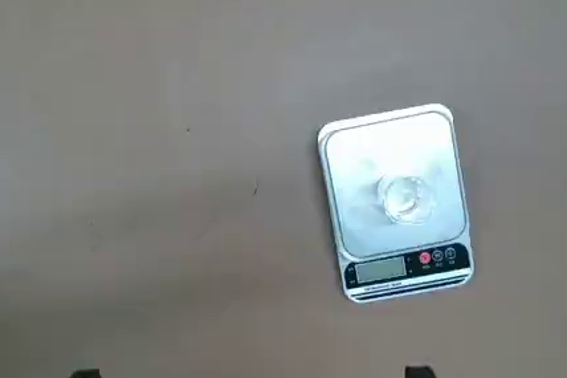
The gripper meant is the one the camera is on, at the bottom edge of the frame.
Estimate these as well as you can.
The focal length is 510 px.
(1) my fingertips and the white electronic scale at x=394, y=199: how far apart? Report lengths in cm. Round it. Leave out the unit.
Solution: 42
